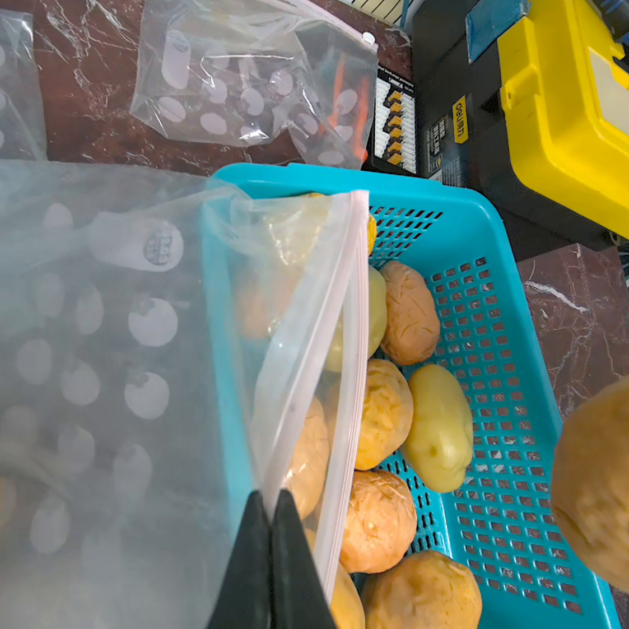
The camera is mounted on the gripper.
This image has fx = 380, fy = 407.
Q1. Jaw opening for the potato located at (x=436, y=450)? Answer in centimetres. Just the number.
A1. 5

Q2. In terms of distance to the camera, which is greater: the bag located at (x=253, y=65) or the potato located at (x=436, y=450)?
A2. bag

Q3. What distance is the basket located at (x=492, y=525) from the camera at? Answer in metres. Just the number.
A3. 0.31

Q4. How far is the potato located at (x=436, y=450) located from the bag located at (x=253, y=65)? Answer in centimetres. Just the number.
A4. 38

